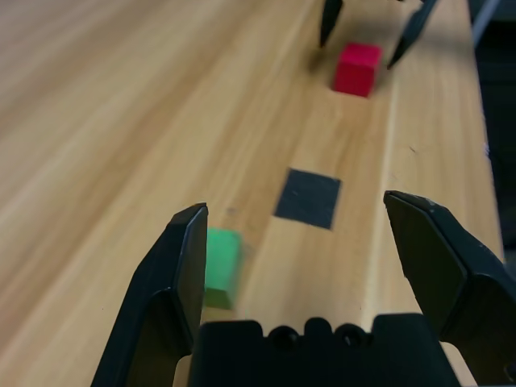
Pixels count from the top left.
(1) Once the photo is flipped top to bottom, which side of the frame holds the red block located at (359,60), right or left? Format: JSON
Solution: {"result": "right"}
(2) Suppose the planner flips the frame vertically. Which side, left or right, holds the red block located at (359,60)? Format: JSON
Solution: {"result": "right"}
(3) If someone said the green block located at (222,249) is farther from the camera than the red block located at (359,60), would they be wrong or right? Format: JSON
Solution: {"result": "wrong"}
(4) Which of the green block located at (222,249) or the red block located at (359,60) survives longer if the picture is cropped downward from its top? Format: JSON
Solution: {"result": "the green block"}
